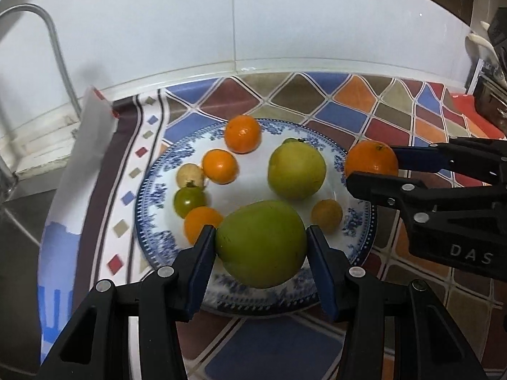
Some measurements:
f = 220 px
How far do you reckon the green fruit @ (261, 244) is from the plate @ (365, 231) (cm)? Best guess: 11 cm.
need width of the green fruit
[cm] Looks like 4 cm.
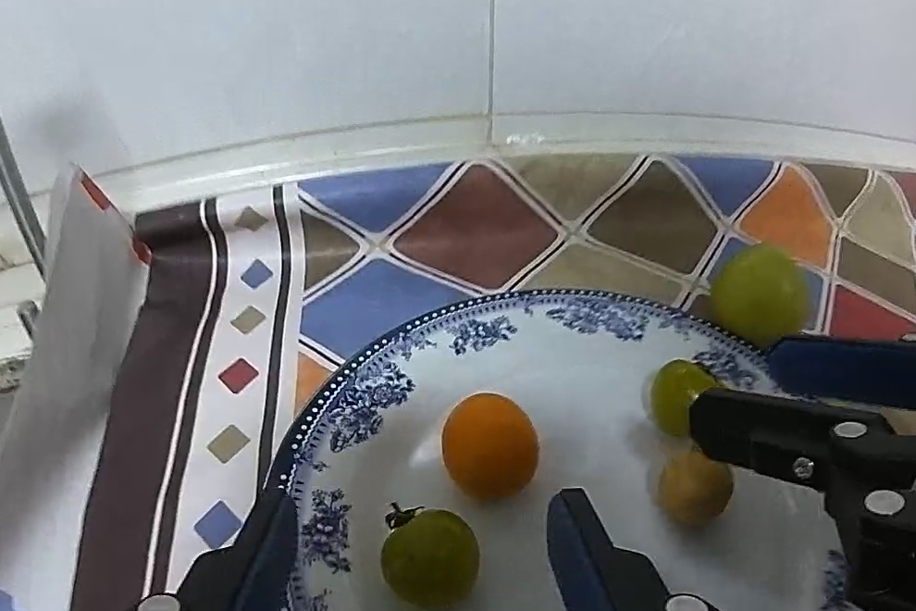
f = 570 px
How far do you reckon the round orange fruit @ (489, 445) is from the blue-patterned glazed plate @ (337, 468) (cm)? Best guess: 5 cm.
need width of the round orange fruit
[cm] Looks like 3 cm.
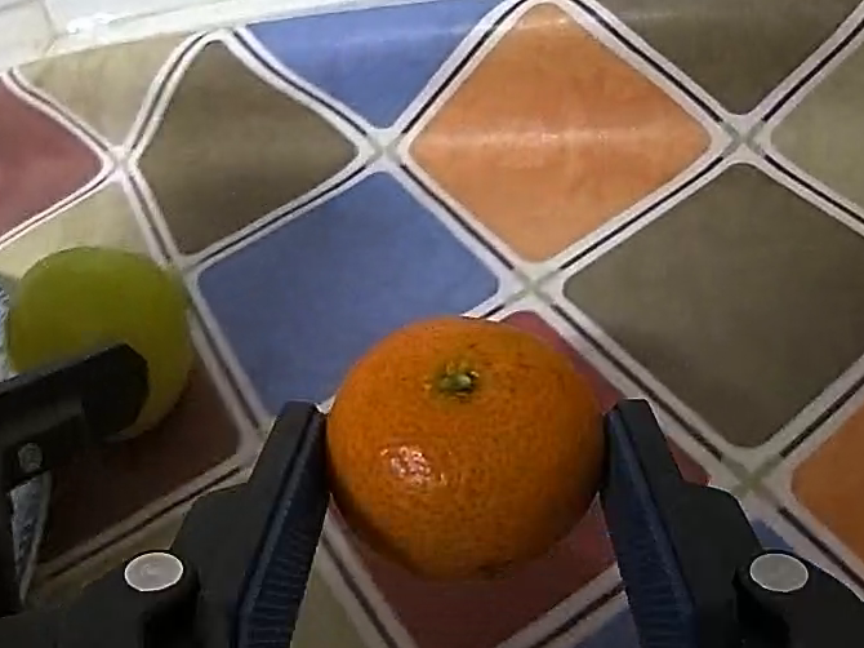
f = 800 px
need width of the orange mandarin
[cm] Looks like 4 cm.
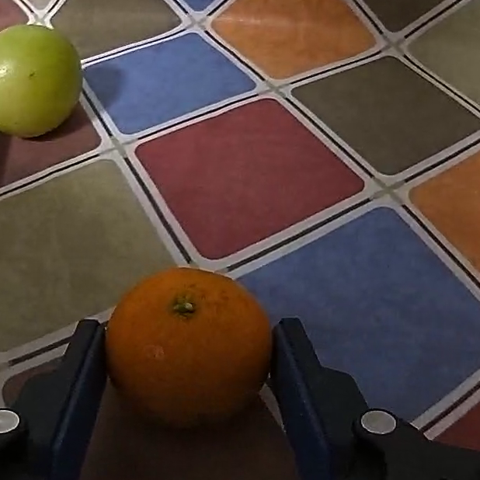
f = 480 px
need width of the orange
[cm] Looks like 4 cm.
